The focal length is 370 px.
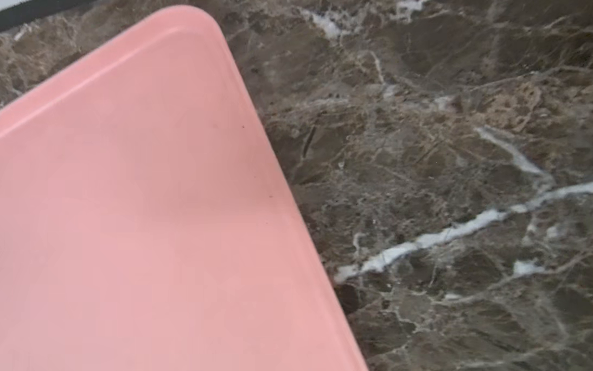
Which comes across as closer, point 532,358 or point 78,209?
point 532,358

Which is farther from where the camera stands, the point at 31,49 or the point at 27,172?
the point at 31,49

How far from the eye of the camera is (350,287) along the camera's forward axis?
18.9 centimetres

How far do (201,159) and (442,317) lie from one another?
0.143m

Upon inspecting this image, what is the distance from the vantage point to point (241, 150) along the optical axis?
0.205 m

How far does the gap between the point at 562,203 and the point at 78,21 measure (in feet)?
0.977

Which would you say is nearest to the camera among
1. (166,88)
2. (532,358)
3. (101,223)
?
(532,358)

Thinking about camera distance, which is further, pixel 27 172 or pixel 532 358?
pixel 27 172

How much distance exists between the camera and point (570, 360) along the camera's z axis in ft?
0.578

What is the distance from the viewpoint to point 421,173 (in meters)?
0.200

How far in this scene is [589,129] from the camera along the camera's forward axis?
0.654 ft

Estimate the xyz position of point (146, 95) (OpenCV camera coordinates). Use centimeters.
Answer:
(-9.6, -5.3, 22.2)

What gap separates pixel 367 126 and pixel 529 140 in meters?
0.072

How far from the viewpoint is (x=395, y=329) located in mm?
183

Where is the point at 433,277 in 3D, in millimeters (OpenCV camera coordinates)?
(63, 42, 187)

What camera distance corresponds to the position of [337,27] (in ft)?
0.731

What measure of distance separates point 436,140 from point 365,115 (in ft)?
0.119

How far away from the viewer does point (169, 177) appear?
207 mm

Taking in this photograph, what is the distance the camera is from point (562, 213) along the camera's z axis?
191 mm

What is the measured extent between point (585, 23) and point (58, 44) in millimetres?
302

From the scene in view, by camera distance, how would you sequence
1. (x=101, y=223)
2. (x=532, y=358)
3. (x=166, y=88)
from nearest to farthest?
(x=532, y=358)
(x=101, y=223)
(x=166, y=88)

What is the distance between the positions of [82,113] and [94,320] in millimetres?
125

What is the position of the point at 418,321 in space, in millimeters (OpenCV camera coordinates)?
(55, 61, 183)
